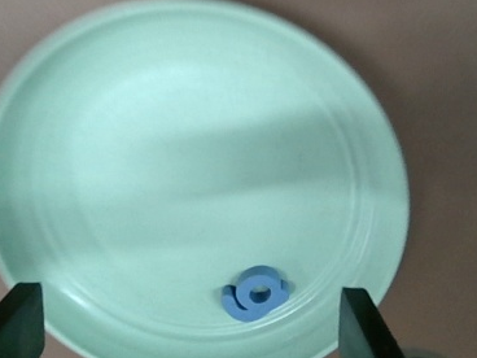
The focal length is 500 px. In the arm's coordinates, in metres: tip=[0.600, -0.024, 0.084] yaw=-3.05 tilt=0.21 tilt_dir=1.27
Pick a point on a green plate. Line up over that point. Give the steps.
Green plate: pixel (178, 143)
Going straight down, the gripper lands at: (218, 196)
Gap right in the picture ≈ -0.019 m
Gap up in the picture ≈ 0.028 m
Picture right, in the arm's axes = (cos(yaw), sin(yaw)) = (cos(-3.05), sin(-3.05)) = (-0.996, -0.091)
Picture up, in the arm's axes = (-sin(yaw), cos(yaw)) = (0.091, -0.996)
Move = gap right * picture right + gap up * picture up = -0.019 * (-0.996, -0.091) + 0.028 * (0.091, -0.996) = (0.021, -0.026) m
Goal = tip + move = (0.600, -0.024) + (0.021, -0.026) = (0.621, -0.050) m
Distance to move = sqrt(0.021^2 + (-0.026)^2) = 0.033 m
Lined up already (within 0.02 m)? 0.033 >= 0.02, so no
